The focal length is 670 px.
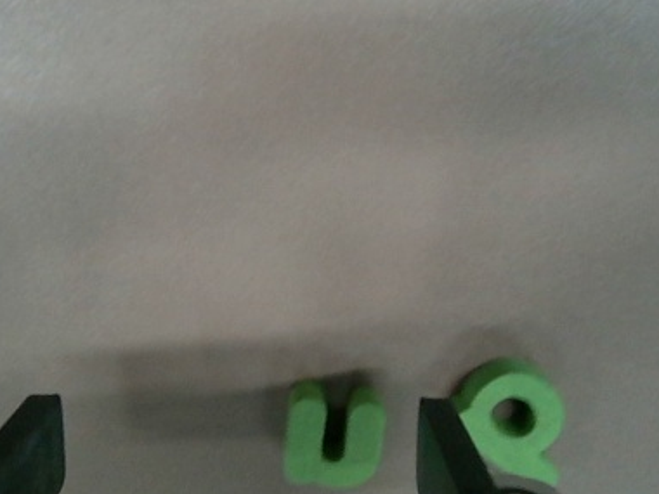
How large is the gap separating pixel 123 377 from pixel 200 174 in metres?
0.056

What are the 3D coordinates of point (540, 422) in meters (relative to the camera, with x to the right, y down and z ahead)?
(0.051, 0.042, 0.172)

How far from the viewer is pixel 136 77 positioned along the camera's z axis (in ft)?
0.484

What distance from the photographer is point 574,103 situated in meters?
0.157

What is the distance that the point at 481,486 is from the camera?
0.122 m

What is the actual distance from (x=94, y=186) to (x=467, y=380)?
0.340ft

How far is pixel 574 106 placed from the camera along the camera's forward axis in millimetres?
157

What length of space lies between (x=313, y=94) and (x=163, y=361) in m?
0.076

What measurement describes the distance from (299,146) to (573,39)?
0.219ft

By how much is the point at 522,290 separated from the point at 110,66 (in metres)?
0.112

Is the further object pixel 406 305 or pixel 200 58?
pixel 406 305

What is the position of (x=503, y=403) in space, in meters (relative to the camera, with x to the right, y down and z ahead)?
(0.044, 0.039, 0.177)

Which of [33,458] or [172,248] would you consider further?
[172,248]

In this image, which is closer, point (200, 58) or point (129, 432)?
point (200, 58)

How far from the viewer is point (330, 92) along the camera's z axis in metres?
0.152

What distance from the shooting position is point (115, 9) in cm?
14.3

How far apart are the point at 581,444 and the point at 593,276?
0.152ft

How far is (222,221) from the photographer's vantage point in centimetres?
15.9

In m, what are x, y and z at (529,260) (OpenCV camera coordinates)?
(0.048, 0.003, 0.168)

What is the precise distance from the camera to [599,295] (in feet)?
0.564

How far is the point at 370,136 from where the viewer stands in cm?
15.6
